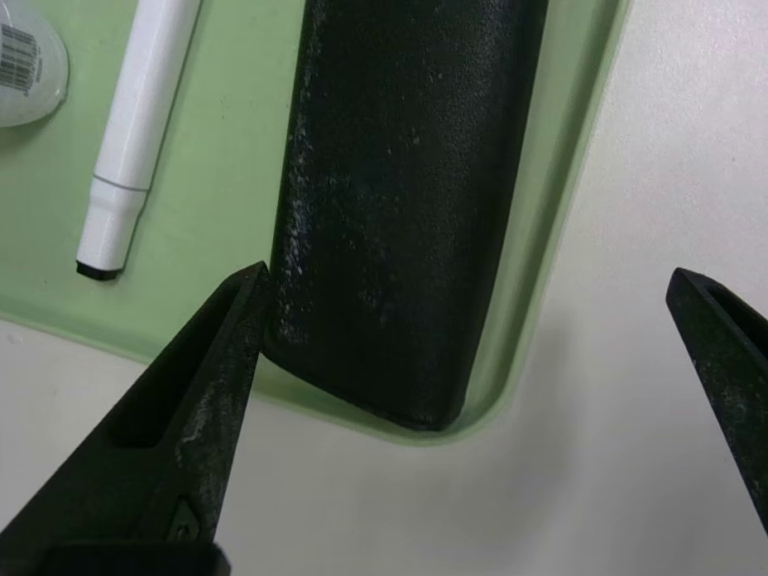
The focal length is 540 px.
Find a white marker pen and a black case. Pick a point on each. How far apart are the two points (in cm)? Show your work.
White marker pen: at (132, 179), depth: about 18.4 cm
Black case: at (415, 69), depth: about 14.1 cm
Gap in the image plane: about 10.2 cm
Depth gap = 18.4 - 14.1 = 4.3 cm
Total distance = sqrt(gap in the image plane^2 + depth gap^2) = sqrt(10.2^2 + 4.3^2) = 11.1 cm
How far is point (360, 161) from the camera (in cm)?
14.7
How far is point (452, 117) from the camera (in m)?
0.142
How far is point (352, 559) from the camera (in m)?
0.208
